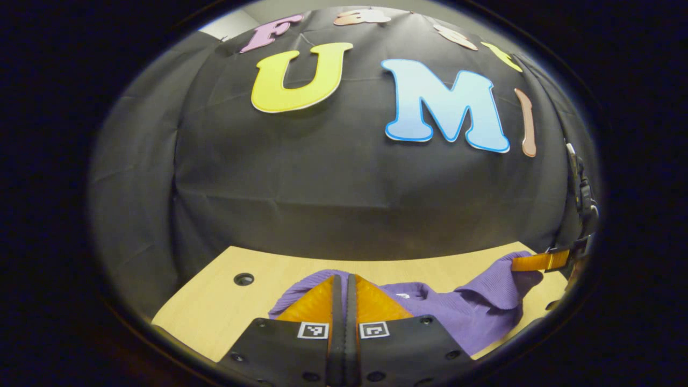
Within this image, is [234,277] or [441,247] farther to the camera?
[441,247]

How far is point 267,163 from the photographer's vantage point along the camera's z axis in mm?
461

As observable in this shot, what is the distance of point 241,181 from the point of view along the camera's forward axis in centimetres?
48.3

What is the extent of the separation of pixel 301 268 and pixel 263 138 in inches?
17.24

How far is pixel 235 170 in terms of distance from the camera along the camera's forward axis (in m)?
0.474

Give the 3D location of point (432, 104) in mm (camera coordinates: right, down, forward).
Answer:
(237, -282, 350)

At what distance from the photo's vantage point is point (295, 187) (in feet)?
1.542

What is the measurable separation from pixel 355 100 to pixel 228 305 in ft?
2.153

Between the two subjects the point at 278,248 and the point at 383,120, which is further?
the point at 278,248

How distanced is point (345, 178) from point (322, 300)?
0.381 m

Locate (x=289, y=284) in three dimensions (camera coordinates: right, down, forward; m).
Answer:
(-0.130, 0.241, 0.355)

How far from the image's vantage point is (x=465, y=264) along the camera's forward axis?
0.387 m

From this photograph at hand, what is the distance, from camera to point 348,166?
1.435 ft

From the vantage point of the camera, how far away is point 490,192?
1.291 ft

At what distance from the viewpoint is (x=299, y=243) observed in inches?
20.17

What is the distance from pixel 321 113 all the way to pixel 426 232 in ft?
1.581

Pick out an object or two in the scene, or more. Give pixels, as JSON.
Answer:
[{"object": "wooden table", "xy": [226, 309]}]

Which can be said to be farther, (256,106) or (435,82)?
(256,106)
